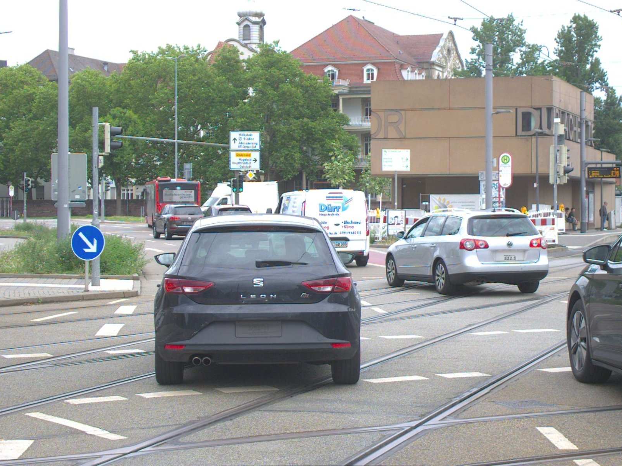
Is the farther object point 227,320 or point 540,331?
point 540,331

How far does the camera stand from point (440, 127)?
6527 cm

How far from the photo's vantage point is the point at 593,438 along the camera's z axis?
878cm

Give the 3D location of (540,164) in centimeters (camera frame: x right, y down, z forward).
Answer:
(1099, -323, 6353)

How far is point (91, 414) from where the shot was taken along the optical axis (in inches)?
384

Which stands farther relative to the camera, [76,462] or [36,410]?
[36,410]

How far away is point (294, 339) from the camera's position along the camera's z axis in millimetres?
10311

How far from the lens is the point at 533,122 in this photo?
6374 centimetres

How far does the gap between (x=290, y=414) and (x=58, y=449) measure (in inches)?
78.1

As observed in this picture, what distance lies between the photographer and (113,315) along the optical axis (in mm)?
18291

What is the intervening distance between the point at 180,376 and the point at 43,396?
3.62 feet

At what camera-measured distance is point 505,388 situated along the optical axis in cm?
1100

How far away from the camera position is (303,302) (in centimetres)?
1030

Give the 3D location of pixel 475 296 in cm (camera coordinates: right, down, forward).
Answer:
(275, 105, 2222)

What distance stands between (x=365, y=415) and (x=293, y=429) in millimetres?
904

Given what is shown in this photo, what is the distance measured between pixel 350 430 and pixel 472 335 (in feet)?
22.3

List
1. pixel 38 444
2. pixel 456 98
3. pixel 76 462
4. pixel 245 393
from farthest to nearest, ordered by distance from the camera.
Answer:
pixel 456 98, pixel 245 393, pixel 38 444, pixel 76 462

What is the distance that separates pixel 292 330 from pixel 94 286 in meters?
15.1

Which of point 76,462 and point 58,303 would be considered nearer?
point 76,462

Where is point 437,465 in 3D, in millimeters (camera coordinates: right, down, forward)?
(747, 1364, 7855)

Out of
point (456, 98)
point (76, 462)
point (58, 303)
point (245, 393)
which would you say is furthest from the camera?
point (456, 98)

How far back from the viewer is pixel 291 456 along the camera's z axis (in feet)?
26.5

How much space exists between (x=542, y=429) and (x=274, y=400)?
92.3 inches
